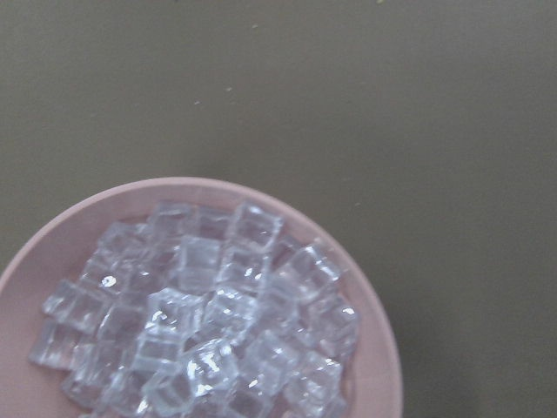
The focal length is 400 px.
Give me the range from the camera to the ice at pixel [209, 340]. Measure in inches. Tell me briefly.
8.8 in.
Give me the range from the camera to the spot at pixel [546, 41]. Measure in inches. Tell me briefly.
11.4 in.
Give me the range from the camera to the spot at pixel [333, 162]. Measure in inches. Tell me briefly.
11.3 in.
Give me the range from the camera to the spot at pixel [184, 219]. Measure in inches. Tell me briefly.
8.7 in.
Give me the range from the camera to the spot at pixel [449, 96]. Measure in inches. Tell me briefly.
11.3 in.
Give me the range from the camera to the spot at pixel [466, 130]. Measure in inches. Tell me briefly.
11.3 in.
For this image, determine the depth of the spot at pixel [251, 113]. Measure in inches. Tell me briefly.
11.3 in.
